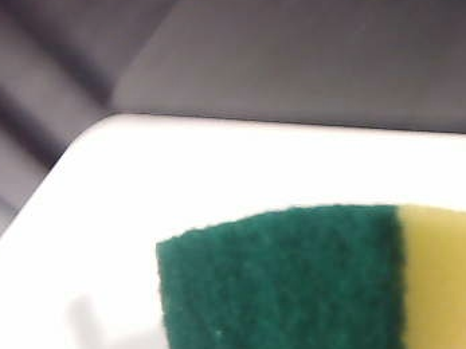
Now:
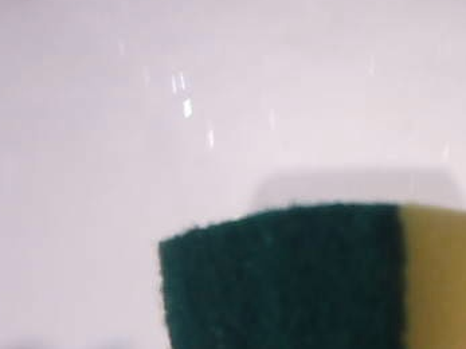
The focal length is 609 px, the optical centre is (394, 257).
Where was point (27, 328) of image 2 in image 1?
out of view
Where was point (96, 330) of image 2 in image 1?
out of view
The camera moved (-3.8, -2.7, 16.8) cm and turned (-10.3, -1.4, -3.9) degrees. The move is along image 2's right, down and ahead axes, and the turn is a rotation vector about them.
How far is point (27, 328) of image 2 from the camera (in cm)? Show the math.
In image 1: out of view, so can't triangulate
Estimated depth ≈ 26.1 cm
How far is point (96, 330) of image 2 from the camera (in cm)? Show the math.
In image 1: out of view, so can't triangulate
Estimated depth ≈ 24.9 cm
